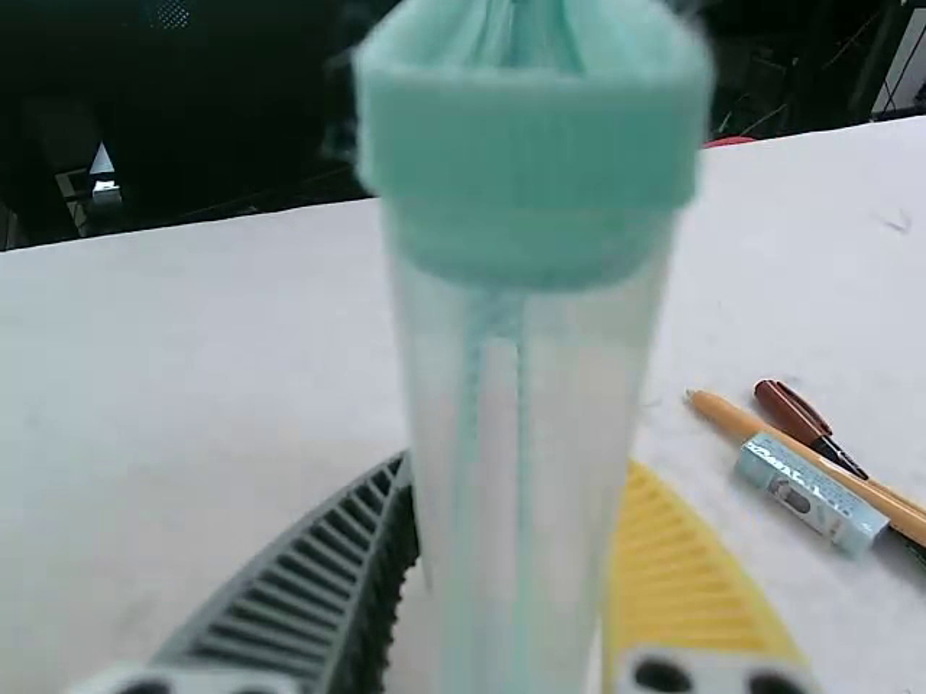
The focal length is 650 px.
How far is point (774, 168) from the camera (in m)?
0.554
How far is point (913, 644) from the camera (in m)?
0.242
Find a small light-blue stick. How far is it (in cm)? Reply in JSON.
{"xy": [806, 495], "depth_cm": 28.1}
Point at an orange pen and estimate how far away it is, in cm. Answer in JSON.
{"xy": [734, 417], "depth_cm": 32.2}
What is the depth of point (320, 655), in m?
0.082
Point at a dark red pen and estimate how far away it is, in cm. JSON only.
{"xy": [800, 418], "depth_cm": 31.9}
